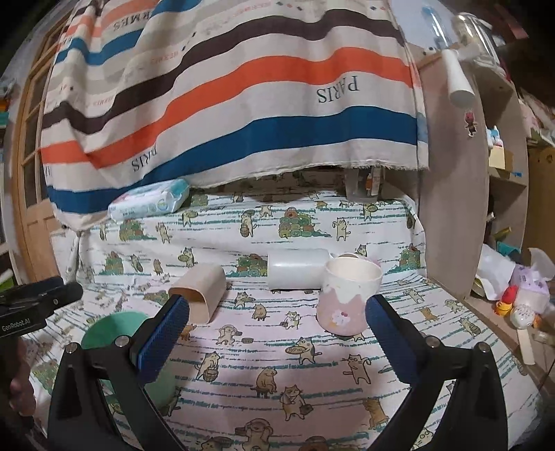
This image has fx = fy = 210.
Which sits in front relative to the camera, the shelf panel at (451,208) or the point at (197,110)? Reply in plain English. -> Pretty sure it's the shelf panel at (451,208).
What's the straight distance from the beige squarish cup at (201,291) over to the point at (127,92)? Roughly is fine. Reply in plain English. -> It comes to 52 cm.
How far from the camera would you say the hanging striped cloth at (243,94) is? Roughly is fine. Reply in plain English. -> It's 35 cm away.
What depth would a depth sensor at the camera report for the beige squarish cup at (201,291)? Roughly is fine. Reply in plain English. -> The camera is 29 cm from the beige squarish cup at (201,291).
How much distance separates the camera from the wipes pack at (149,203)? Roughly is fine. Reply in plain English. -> It's roughly 41 cm from the lens.
